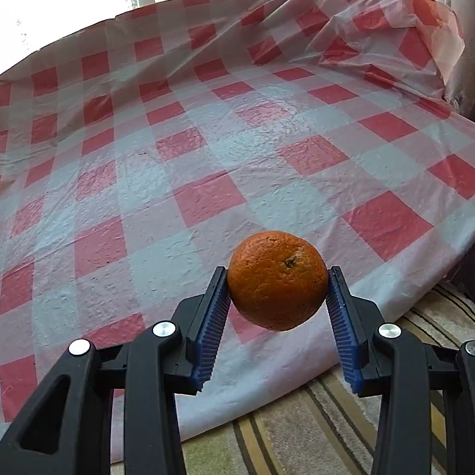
**Question:** Would you mind estimating how wide the round citrus fruit is? [centimetres]
**Answer:** 3.9 centimeters

